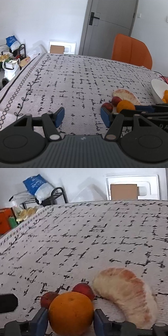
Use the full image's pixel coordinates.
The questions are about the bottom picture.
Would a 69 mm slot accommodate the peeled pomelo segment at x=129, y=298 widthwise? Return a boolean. true
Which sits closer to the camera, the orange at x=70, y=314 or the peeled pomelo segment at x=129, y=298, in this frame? Weighing the orange at x=70, y=314 against the peeled pomelo segment at x=129, y=298 for camera distance, the nearer is the orange.
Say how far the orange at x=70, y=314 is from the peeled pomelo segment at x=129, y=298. In the real scene, the orange at x=70, y=314 and the peeled pomelo segment at x=129, y=298 are separated by 0.073 m, point to point.
